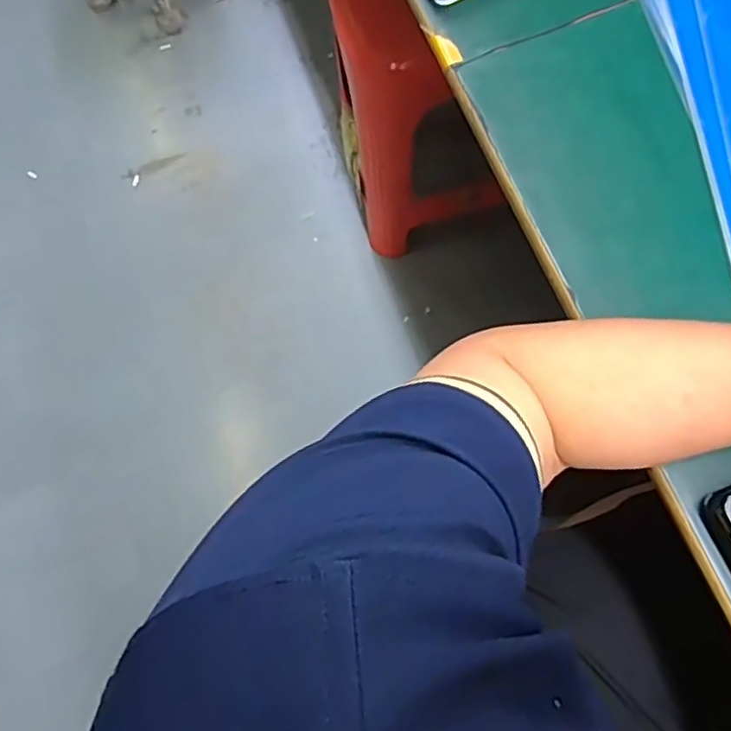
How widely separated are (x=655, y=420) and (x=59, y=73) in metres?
1.581

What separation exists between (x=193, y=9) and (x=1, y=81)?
18.32 inches

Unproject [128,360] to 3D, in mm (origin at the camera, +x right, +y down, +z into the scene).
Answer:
(-452, -19, 1296)

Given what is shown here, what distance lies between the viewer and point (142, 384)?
4.264 ft

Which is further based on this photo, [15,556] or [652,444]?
[15,556]

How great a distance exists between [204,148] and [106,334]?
434 mm

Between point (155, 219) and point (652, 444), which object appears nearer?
point (652, 444)

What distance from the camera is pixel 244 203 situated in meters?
1.320

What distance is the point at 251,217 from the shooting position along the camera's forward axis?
4.304ft

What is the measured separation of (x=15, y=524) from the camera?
1263 mm

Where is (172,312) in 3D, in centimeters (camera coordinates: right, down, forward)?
(-37.5, -11.2, 130.2)

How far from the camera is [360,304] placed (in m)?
1.251

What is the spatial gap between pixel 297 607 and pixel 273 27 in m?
1.503

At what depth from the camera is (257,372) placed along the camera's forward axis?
1.299m

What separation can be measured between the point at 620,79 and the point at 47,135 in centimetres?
134.0

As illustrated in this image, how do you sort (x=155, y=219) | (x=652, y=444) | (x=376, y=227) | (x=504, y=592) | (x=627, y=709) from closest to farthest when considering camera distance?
1. (x=504, y=592)
2. (x=652, y=444)
3. (x=627, y=709)
4. (x=376, y=227)
5. (x=155, y=219)

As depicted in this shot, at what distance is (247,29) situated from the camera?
1.424m

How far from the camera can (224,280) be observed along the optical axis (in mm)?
1303

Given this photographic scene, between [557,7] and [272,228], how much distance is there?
87.7cm

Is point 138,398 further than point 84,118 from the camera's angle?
No

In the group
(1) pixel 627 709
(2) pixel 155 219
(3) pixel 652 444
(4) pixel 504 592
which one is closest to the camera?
(4) pixel 504 592

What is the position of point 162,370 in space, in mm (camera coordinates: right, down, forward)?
(-387, -1, 1302)

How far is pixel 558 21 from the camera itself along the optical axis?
1.600 feet
